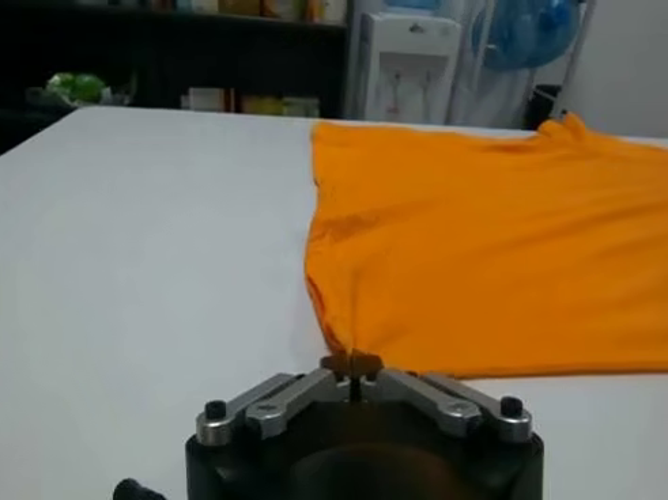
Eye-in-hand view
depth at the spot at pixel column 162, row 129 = 21.3 inches
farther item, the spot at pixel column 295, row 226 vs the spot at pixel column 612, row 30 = the spot at pixel column 612, row 30
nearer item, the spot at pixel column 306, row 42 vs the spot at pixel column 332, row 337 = the spot at pixel column 332, row 337
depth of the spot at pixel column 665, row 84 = 76.3 inches
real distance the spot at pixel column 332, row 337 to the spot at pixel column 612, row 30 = 84.2 inches
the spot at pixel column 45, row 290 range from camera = 10.5 inches
